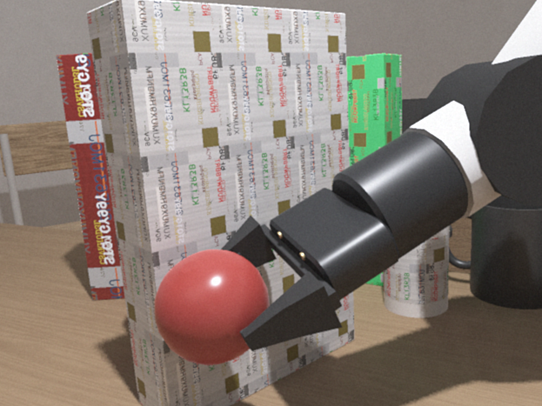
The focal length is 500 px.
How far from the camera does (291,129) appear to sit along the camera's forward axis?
0.391m

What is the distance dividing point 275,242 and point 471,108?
15.5 cm

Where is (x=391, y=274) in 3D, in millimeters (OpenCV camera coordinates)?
(124, 74, 520)

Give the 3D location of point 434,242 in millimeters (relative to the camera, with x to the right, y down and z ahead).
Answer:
(161, 39, 496)

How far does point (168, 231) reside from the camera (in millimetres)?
333

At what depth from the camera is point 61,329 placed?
0.540m

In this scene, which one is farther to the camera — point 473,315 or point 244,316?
point 473,315

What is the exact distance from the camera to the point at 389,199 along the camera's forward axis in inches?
12.05

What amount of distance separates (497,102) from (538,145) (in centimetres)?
3.9

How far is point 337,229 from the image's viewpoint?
0.309 meters

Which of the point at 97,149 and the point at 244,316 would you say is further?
the point at 97,149

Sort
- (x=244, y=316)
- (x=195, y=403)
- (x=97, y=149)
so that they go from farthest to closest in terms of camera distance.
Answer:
(x=97, y=149) > (x=195, y=403) > (x=244, y=316)

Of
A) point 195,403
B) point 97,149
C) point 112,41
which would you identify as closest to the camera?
point 112,41

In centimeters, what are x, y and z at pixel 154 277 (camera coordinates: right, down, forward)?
(-7.7, 4.9, 33.1)

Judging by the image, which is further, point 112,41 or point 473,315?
point 473,315

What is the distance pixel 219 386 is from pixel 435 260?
250 mm

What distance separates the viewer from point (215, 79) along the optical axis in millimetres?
341

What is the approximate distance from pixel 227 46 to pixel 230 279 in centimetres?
16.1

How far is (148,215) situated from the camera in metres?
0.322

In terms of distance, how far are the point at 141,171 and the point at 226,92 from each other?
8.2 cm

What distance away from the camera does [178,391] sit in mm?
354

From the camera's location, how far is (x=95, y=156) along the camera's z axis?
22.58 inches

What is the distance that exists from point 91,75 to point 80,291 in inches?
10.75
